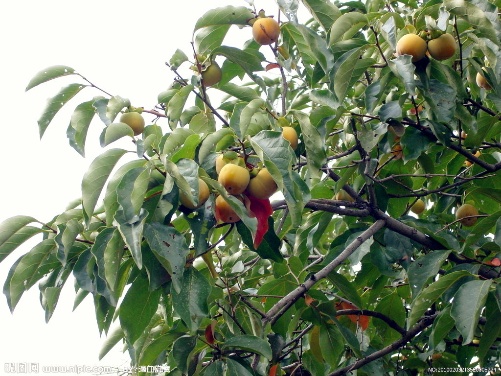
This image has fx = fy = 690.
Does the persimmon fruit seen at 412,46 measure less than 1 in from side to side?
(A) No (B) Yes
(A) No
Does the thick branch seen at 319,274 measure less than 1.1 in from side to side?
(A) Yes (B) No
(A) Yes
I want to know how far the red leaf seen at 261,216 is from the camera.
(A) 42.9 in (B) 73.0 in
(A) 42.9 in
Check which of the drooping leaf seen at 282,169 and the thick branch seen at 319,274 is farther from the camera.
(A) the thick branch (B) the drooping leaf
(A) the thick branch
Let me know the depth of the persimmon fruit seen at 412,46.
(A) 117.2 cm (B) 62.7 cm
(A) 117.2 cm
